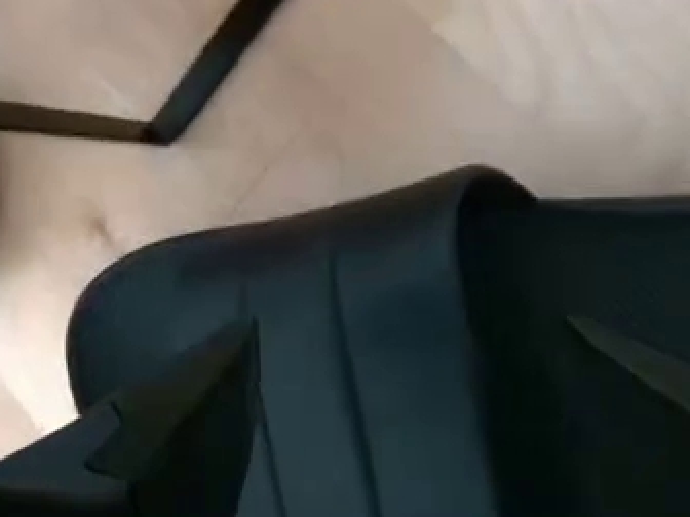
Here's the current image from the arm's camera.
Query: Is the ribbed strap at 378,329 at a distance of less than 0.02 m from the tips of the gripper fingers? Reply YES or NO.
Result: NO
